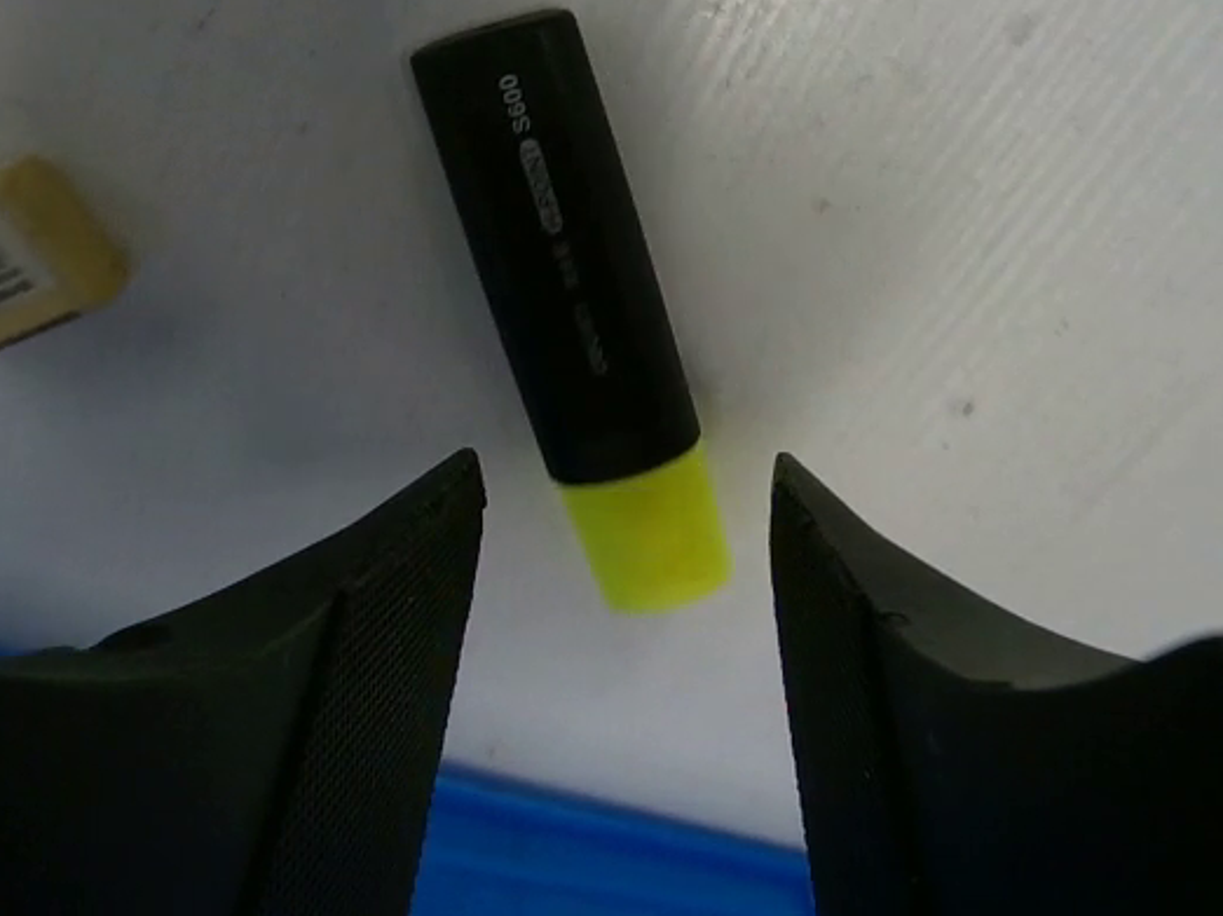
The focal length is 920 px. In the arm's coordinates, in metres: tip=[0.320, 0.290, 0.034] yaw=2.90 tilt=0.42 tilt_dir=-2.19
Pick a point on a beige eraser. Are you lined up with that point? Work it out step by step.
Beige eraser: pixel (12, 256)
Going straight down, the gripper lands at: (621, 465)
Gap right in the image ≈ -0.084 m
Gap up in the image ≈ 0.039 m
Image right, in the arm's axes = (cos(yaw), sin(yaw)) = (cos(2.90), sin(2.90)) = (-0.971, 0.239)
Image up, in the arm's axes = (-sin(yaw), cos(yaw)) = (-0.239, -0.971)
Move = gap right · image right + gap up · image up = -0.084 · (-0.971, 0.239) + 0.039 · (-0.239, -0.971) = (0.072, -0.058) m
Target = tip + move = (0.320, 0.290) + (0.072, -0.058) = (0.392, 0.232) m
Distance to move = √(0.072² + (-0.058)²) = 0.092 m
Lined up (within 0.02 m)? 0.092 ≥ 0.02, so no
